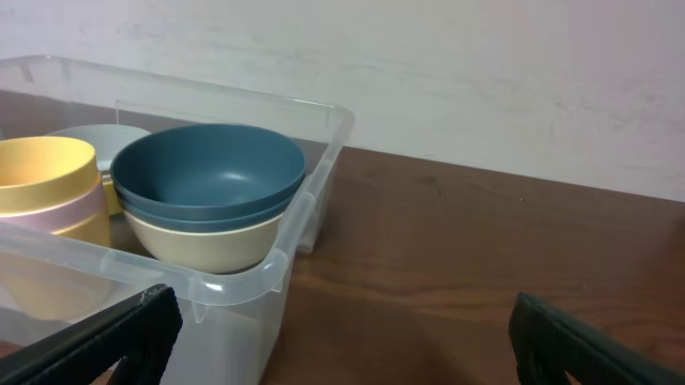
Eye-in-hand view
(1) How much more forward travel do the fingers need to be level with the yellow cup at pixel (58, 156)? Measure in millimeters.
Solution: 158 mm.
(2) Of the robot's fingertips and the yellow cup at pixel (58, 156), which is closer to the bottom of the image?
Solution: The robot's fingertips.
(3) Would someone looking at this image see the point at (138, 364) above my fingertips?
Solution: No.
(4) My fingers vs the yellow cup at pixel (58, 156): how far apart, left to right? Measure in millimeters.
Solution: Left 200 mm.
